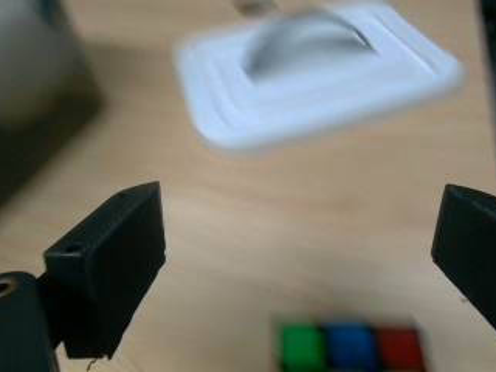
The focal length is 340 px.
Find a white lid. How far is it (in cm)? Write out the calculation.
Location: (316, 70)
Endpoints: (187, 102), (424, 37)
Apparent size = √((424 - 187)² + (102 - 37)²) = 246 px
Physical size ≈ 24.2 cm
Distance = focal length × physical size / apparent size = 340 × 24.2 / 246 = 33.4 cm
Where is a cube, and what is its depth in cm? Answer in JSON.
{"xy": [352, 344], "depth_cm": 12.6}
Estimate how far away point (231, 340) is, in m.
0.18
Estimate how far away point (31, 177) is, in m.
0.27
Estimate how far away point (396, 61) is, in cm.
32.1
